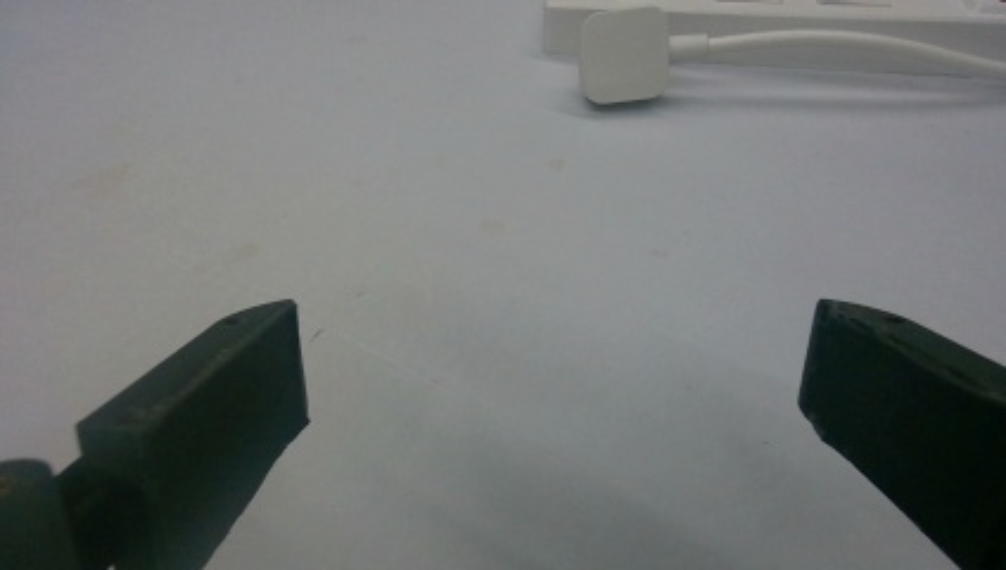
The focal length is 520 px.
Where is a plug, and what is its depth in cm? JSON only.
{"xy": [622, 55], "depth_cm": 21.4}
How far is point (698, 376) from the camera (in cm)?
14.6
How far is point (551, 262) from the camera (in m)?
0.176
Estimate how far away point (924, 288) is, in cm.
16.1
